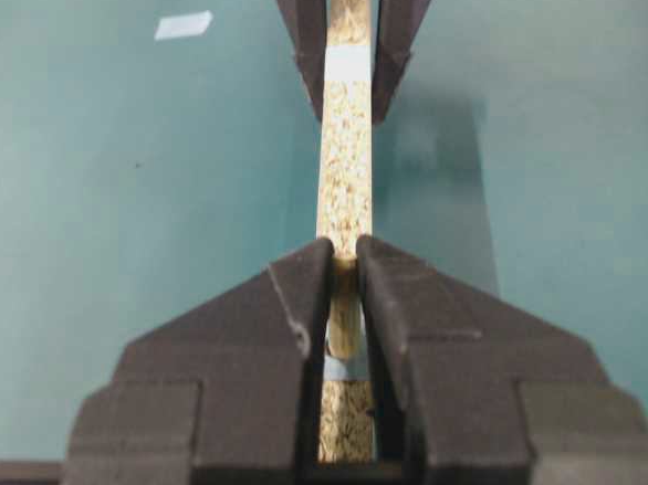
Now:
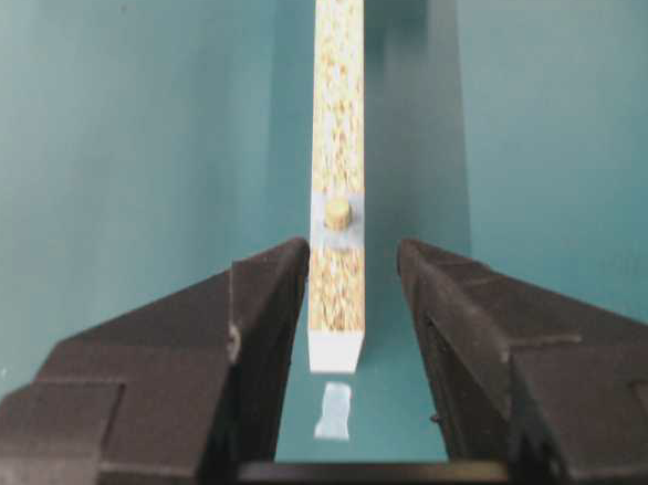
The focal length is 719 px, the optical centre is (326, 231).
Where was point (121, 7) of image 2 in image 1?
[137, 172]
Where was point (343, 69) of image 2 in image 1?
[349, 189]
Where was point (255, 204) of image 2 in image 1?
hidden
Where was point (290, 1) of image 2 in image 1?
[307, 158]
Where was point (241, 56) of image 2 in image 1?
[255, 210]
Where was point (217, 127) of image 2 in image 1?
[225, 279]
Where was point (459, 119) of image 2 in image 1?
[492, 259]
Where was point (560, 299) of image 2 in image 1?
on the gripper
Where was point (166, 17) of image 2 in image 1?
[181, 178]
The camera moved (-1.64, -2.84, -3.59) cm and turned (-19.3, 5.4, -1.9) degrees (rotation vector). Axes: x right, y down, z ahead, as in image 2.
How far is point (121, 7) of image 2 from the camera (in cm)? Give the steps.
Match in image 1: (137, 172)
Lens distortion: small
Without the rotation = (137, 172) rotated by (19.3, -5.4, 1.9) degrees = (47, -104)
Shift in y = -104 - 7 = -111 px
Pixels from centre = -104 - 231 = -335 px
Depth = (focal length * move down - pixels from centre * move ahead) / shift = (719 * (-2.84) - (-335) * (-3.59)) / (-111) = (-2041.96 - 1202.65) / (-111) = -3244.61 / (-111) = 29.2 cm
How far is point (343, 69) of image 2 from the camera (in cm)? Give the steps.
Match in image 1: (349, 189)
Lens distortion: small
Without the rotation = (349, 189) rotated by (19.3, -5.4, 1.9) degrees = (285, -70)
Shift in y = -70 - 69 = -139 px
Pixels from centre = -70 - 231 = -301 px
Depth = (focal length * move down - pixels from centre * move ahead) / shift = (719 * (-2.84) - (-301) * (-3.59)) / (-139) = (-2041.96 - 1080.59) / (-139) = -3122.55 / (-139) = 22.5 cm
